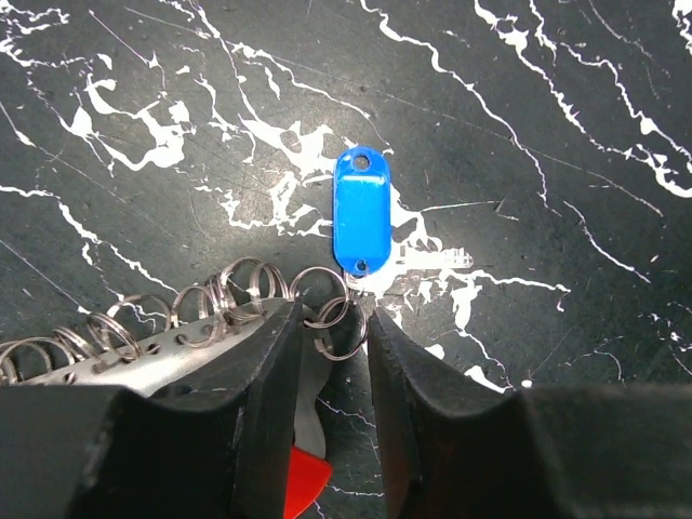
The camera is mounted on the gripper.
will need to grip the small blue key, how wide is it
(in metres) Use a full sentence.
The small blue key is approximately 0.021m in width.
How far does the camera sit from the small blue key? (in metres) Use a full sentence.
Along the camera's viewing axis, the small blue key is 0.160m out.
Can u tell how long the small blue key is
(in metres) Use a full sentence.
The span of the small blue key along its longest direction is 0.049m.
